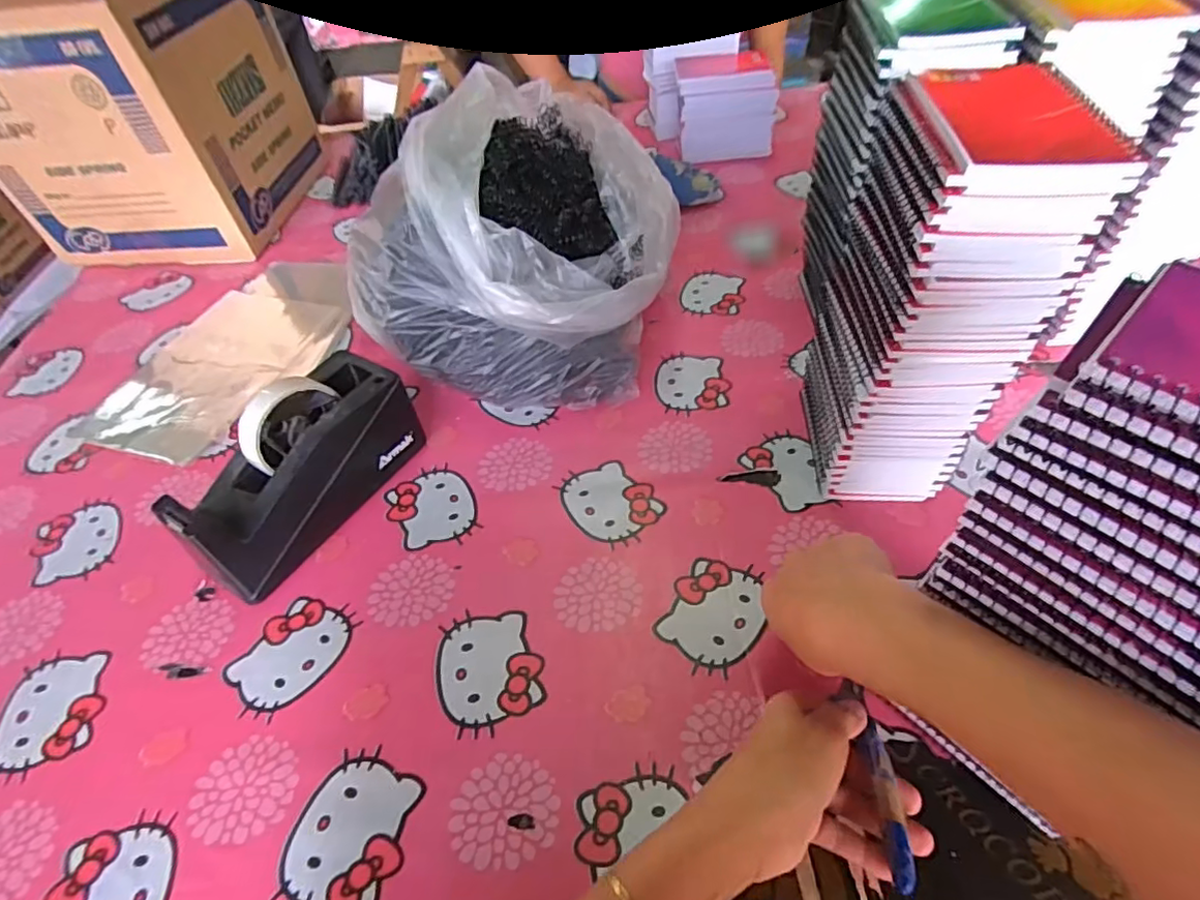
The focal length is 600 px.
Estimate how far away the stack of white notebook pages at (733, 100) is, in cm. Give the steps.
Edges: (725, 54), (725, 161)
Real size ≈ 16.1 cm
Size in pixels = 161 - 54 = 107 px
Distance = focal length × real size / size in pixels = 600 × 16.1 / 107 = 90.3 cm
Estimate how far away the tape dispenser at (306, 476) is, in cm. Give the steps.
Edges: (197, 561), (393, 372)
Real size ≈ 22.4 cm
Size in pixels = √((393 - 197)² + (561 - 372)²) = 272 px
Distance = focal length × real size / size in pixels = 600 × 22.4 / 272 = 49.4 cm
